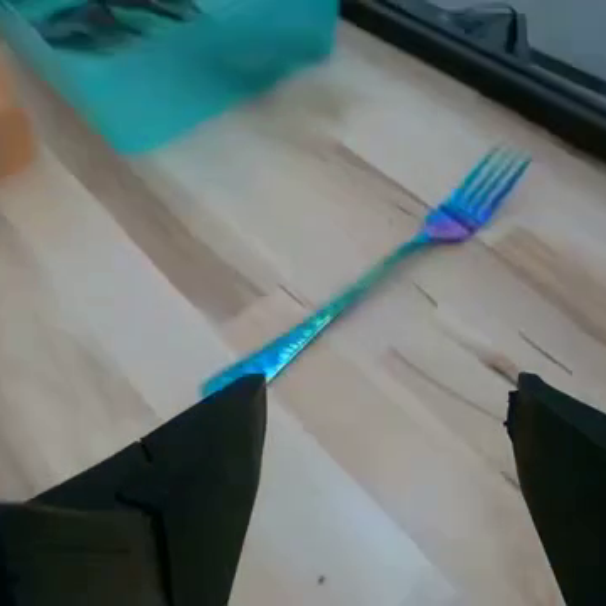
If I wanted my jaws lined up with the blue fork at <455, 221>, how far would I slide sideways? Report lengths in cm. 5.1 centimetres right
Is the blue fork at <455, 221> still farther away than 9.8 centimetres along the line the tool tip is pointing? Yes
